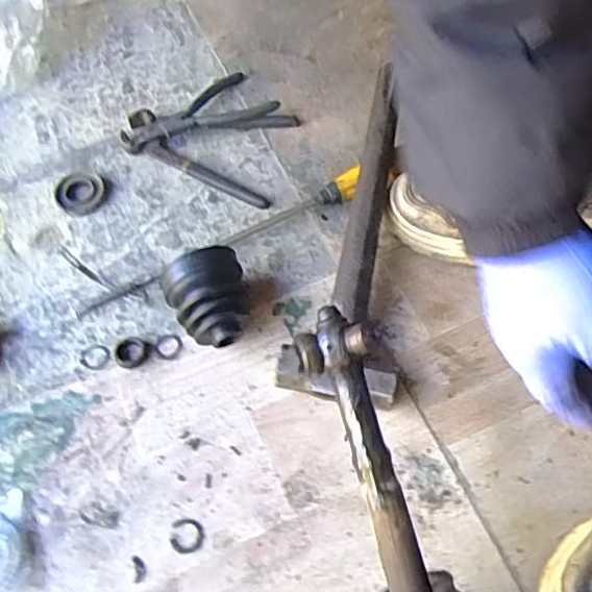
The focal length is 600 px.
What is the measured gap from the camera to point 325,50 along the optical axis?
0.800m

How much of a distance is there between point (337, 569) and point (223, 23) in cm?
71.6

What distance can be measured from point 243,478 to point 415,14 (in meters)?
0.403

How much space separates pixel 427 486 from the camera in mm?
525

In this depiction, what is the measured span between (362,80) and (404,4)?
514 mm

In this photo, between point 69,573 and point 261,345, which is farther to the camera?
point 261,345

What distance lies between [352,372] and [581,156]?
0.598 ft

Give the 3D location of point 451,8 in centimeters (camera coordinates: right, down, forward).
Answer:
(6.9, -12.6, 26.5)

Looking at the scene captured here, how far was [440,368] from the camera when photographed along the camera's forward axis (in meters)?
0.579

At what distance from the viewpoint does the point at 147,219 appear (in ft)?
2.238

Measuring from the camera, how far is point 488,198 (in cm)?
30.5

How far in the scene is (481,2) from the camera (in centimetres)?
25.9

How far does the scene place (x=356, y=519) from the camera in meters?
0.513

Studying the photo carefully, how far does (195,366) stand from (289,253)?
0.157m

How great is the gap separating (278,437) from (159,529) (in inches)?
5.06

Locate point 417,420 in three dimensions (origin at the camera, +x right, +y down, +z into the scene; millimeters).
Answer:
(111, 114, 550)

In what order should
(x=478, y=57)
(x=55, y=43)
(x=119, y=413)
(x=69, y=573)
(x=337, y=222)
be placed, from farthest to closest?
(x=55, y=43) > (x=337, y=222) > (x=119, y=413) > (x=69, y=573) > (x=478, y=57)

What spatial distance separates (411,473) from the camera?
1.736ft

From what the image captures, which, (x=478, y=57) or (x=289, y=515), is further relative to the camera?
(x=289, y=515)

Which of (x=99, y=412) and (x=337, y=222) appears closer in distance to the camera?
(x=99, y=412)

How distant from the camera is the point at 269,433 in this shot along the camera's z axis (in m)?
0.554

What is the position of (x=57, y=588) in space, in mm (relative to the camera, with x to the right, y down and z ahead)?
(-197, 242, 499)

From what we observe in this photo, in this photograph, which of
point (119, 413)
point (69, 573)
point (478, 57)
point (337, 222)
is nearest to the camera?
point (478, 57)
